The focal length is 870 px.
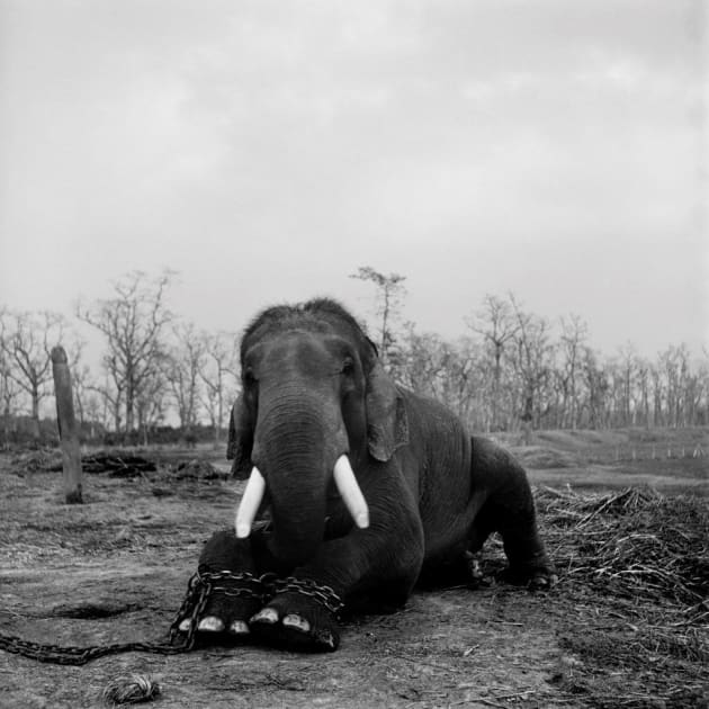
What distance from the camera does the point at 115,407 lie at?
66000 millimetres

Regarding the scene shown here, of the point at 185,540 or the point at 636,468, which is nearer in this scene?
the point at 185,540

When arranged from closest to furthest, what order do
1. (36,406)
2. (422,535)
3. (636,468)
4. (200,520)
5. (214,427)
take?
(422,535), (200,520), (636,468), (36,406), (214,427)

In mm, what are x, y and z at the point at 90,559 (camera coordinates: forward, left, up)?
(9195, 2786, -2168)

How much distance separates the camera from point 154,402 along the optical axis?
252 ft

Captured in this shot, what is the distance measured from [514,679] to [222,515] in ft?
31.4

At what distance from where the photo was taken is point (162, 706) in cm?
375

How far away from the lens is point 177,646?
470cm

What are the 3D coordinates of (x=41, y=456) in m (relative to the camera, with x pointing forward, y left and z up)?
(28.11, 10.11, -3.29)

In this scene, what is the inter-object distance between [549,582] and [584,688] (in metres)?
3.08

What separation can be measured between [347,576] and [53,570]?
4281 mm

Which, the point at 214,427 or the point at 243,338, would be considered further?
the point at 214,427

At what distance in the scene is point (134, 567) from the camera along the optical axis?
831cm

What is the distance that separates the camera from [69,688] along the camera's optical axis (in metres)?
4.00

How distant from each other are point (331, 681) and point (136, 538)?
6.95 metres

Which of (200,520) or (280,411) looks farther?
(200,520)

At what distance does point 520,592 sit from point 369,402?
7.01ft

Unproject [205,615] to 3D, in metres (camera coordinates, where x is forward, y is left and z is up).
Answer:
(4.83, 0.83, -1.45)

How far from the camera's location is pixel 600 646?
4949mm

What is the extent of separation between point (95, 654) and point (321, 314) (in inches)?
107

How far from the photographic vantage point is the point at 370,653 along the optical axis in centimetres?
475

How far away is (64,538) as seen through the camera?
10625 millimetres

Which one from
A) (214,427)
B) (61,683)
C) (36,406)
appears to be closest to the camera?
(61,683)
